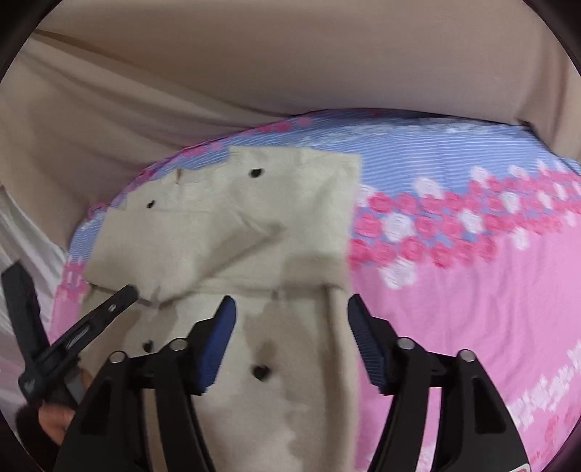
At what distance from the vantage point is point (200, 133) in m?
0.42

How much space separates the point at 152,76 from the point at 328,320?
1.481ft

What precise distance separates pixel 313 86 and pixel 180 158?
0.34m

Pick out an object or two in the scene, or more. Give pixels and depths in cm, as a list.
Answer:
- flowered sheet [472,253]: 17.9 cm

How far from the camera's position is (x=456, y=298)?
16.5 cm

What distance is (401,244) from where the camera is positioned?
21.0 cm

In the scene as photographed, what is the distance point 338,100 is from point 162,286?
395 mm

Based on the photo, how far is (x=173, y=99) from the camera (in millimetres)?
309

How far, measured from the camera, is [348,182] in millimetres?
265

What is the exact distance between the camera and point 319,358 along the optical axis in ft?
0.58

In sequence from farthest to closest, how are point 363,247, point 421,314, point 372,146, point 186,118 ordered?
point 186,118
point 372,146
point 363,247
point 421,314

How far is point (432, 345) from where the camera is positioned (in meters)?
0.15

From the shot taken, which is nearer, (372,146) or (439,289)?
(439,289)

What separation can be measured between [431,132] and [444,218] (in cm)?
15.5

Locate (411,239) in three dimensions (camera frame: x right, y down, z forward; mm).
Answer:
(125, -1, 209)

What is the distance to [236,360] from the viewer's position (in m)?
0.20

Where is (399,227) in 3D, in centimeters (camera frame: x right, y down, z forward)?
(11.6, -1.3, 22.0)

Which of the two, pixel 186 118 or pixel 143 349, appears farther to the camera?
pixel 186 118
